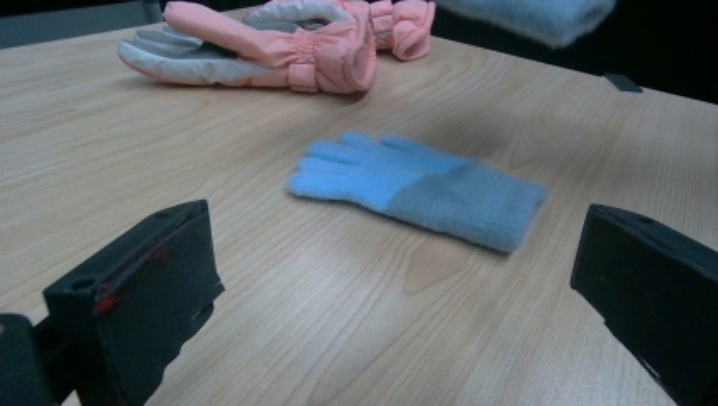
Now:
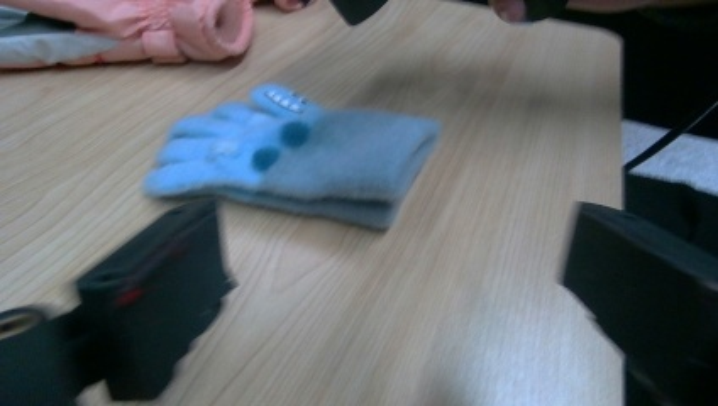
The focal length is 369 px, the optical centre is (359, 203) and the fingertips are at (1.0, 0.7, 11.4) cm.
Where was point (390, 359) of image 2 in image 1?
[522, 373]
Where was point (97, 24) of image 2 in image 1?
[256, 54]
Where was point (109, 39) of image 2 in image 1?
[261, 67]
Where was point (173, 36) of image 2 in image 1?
[314, 69]
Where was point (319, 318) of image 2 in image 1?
[450, 324]
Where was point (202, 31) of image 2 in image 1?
[341, 67]
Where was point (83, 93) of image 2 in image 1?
[234, 108]
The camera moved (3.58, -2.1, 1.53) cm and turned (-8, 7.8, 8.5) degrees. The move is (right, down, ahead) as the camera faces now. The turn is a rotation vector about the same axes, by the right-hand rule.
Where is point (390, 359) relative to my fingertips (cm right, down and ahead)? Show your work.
Match in image 1: (522, 373)
Lens distortion: small
Corrected for the turn = (522, 373) rotated by (8, -7.8, -8.5) degrees = (476, 288)
Shift in x = 476 - 390 = 86 px
Pixels from centre = 476 - 359 = 117 px
Depth = (focal length * move right - pixels from centre * move ahead) / shift = (369 * 3.58 - 117 * 1.53) / 86 = (1321.02 - 179.01) / 86 = 1142.01 / 86 = 13.3 cm
Right of the camera = (x - centre x) * depth / focal length = (390 - 359) * 13.3 / 369 = 1.1 cm
Down from the camera = (y - centre y) * depth / focal length = (359 - 203) * 13.3 / 369 = 5.6 cm
From the fingertips = (right, down, depth) - fingertips = (1.1, 5.6, 13.3) - (1.0, 0.7, 11.4) = (0.1, 4.9, 1.9) cm
Would the fingertips close on that exact spot? no
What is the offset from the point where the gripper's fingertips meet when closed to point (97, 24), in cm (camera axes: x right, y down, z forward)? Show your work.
Match in image 1: (256, 54)
Lens distortion: small
Corrected for the turn = (256, 54) rotated by (8, -7.8, -8.5) degrees = (162, 3)
Shift in x = 162 - 97 = 65 px
Pixels from centre = 162 - 359 = -197 px
Depth = (focal length * move right - pixels from centre * move ahead) / shift = (369 * 3.58 - (-197) * 1.53) / 65 = (1321.02 - (-301.41)) / 65 = 1622.43 / 65 = 25.0 cm
Right of the camera: about -18.0 cm
Down from the camera: about -12.2 cm
From the fingertips = (right, down, depth) - fingertips = (-18.0, -12.2, 25.0) - (1.0, 0.7, 11.4) = (-19.0, -12.9, 13.6) cm
Would the fingertips close on that exact spot? no
